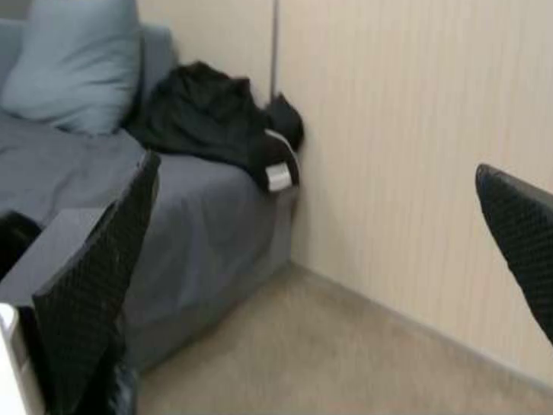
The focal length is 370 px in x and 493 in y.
Q: What distance separates the point at (478, 268) from the camera?
A: 846 millimetres or so.
Q: how far apart the point at (259, 273) and the point at (478, 268)
A: Estimated: 557 millimetres.
Q: What's the camera depth reading for the point at (259, 273)?
A: Estimated at 1056 millimetres.
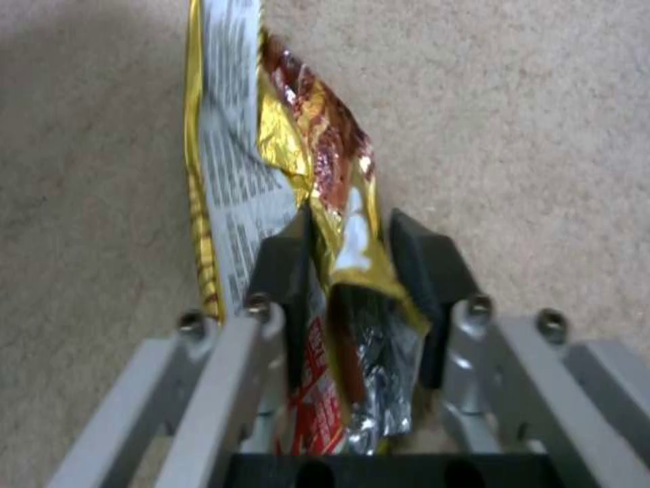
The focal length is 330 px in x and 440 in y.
Q: What distance separates the point at (270, 336) from the camera?
A: 84 millimetres or so.
Q: how far apart the point at (315, 167) and the point at (300, 121)
A: Estimated: 19 millimetres.
Q: What's the camera depth reading for the point at (439, 283)?
A: Estimated at 100 millimetres.
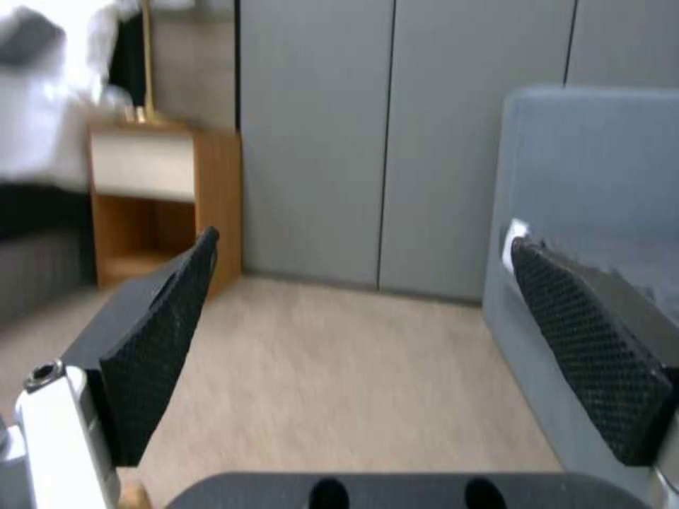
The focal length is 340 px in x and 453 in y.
Q: What distance separates the point at (213, 437) from the camera?
A: 653 millimetres or so.
Q: how far apart the point at (546, 432) and the point at (428, 464)
A: Estimated: 257 millimetres.
Q: What's the camera depth reading for the point at (116, 189)?
A: Estimated at 1077 millimetres.
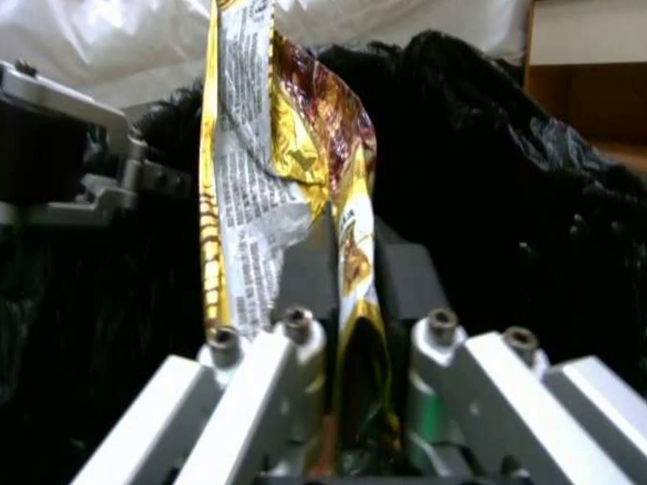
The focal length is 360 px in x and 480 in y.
Q: What distance separates the point at (592, 115) from the camera?
A: 1241 millimetres or so.
Q: how far apart the point at (160, 194) and the point at (583, 53)
A: Estimated: 1246 millimetres.
Q: What's the camera depth reading for the point at (160, 194)?
A: Estimated at 173 millimetres.
